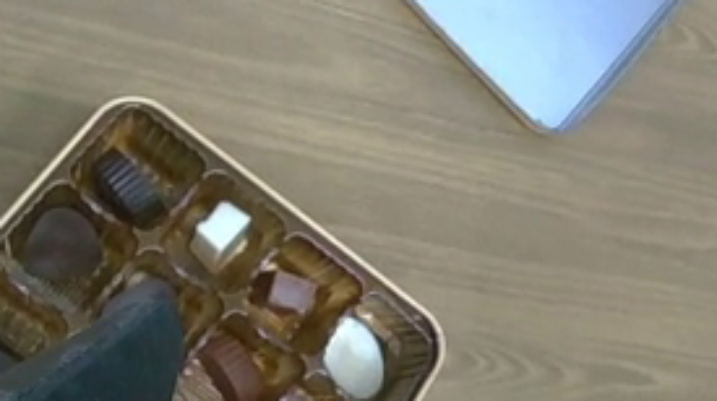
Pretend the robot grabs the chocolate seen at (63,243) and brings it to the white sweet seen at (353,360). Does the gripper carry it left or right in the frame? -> Right
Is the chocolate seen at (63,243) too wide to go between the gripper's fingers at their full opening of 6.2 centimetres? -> No
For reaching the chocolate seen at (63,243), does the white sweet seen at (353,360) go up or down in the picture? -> Up
